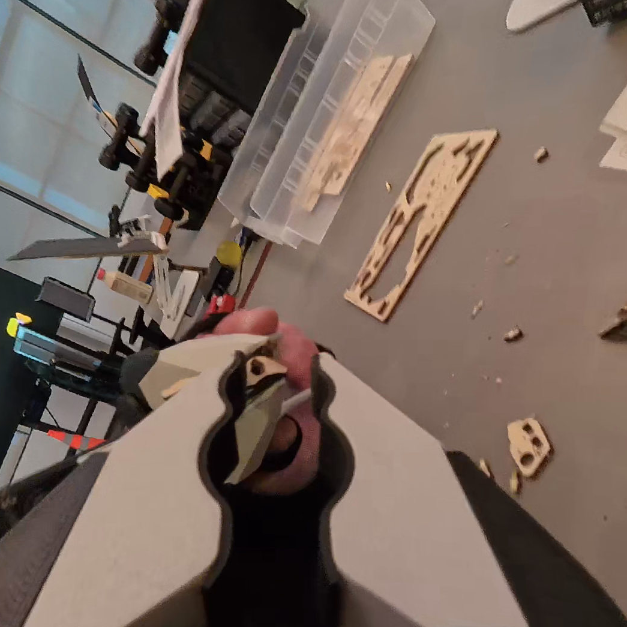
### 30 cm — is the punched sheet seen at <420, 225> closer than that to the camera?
No

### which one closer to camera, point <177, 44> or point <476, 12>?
Point <476, 12>

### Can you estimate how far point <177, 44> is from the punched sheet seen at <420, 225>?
53.6 cm

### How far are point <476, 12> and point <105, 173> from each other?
509.7 cm

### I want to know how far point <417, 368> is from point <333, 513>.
29.8 cm

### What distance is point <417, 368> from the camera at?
36.5 cm

